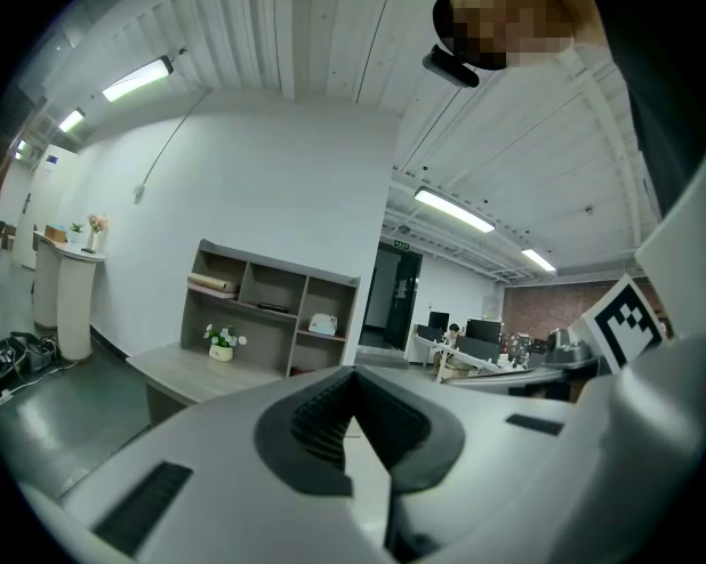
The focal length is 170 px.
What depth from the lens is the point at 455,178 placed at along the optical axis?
238.4cm

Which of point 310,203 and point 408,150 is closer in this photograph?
point 310,203

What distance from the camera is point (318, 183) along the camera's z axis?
48.86 inches

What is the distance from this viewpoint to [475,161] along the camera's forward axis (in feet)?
6.202

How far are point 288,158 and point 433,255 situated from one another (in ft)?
16.255

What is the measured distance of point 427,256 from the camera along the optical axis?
505.0 centimetres

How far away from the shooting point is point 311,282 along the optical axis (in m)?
1.181

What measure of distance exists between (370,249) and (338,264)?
0.277 metres

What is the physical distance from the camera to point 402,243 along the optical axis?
4.911 metres

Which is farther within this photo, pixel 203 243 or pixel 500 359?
pixel 500 359

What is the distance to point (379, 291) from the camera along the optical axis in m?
5.138

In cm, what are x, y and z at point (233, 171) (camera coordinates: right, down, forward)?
(-97.9, -91.2, 110.5)

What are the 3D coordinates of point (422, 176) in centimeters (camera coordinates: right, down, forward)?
(119.6, -184.4, 259.8)

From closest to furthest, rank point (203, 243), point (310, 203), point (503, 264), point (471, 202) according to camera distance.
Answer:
point (203, 243)
point (310, 203)
point (471, 202)
point (503, 264)

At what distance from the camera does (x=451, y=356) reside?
131.33 inches

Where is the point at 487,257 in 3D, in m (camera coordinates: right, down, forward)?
(3.909, -0.732, 4.235)

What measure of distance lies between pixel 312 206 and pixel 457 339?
11.586 ft

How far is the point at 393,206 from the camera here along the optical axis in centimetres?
364.4

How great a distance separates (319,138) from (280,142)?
34.4 cm

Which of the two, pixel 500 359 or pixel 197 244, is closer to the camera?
pixel 197 244

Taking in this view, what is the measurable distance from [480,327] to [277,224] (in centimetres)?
356.6

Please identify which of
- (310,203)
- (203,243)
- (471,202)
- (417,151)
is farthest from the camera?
(471,202)

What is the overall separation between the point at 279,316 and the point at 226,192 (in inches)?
42.08
